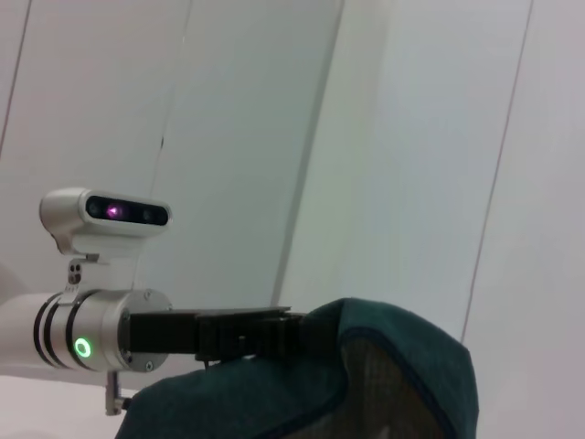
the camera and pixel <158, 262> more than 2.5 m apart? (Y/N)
N.
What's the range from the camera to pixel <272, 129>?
1.38 m.
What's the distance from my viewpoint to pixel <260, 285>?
1.39 m.
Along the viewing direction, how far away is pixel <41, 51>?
1.28 m.
